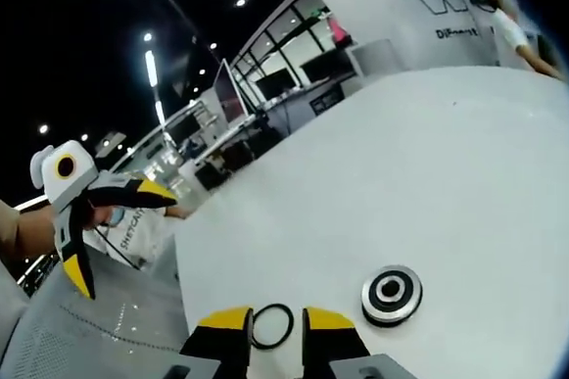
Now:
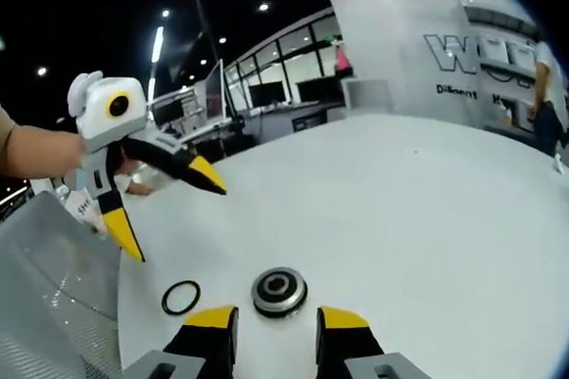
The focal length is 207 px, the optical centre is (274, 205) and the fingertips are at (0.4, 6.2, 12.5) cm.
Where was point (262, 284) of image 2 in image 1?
[374, 290]
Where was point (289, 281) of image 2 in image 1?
[404, 283]
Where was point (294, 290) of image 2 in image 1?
[411, 293]
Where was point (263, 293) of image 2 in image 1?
[377, 300]
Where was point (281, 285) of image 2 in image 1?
[396, 289]
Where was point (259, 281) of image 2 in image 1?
[369, 286]
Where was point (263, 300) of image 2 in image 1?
[378, 309]
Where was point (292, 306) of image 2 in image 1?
[410, 312]
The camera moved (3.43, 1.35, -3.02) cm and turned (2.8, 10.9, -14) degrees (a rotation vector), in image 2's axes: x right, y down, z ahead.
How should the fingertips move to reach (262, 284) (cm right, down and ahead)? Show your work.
In image 1: (374, 290)
Lens distortion: too large to triangulate
Estimated depth ≈ 15.4 cm
Right of the camera ≈ -0.9 cm
Down from the camera ≈ 6.1 cm
Offset = (right, down, depth) - fingertips = (-0.9, 6.1, 15.4) - (0.4, 6.2, 12.5) = (-1.3, -0.1, 2.9) cm
Would closing now pinch that exact spot? no
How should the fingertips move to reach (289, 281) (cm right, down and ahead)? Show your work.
In image 1: (404, 283)
Lens distortion: too large to triangulate
Estimated depth ≈ 15.1 cm
Right of the camera ≈ 1.1 cm
Down from the camera ≈ 5.8 cm
Offset = (right, down, depth) - fingertips = (1.1, 5.8, 15.1) - (0.4, 6.2, 12.5) = (0.7, -0.4, 2.6) cm
Would closing now pinch that exact spot? no
